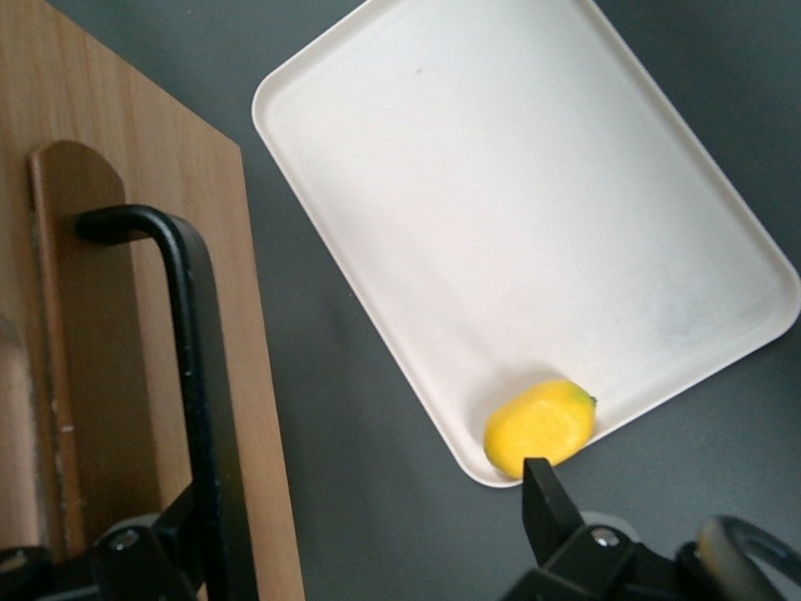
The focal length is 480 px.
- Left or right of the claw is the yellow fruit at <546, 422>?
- Right.
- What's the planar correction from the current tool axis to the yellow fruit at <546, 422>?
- 4.0 in right, 1.9 in down.
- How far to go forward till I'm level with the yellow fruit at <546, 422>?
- Around 6.3 in.
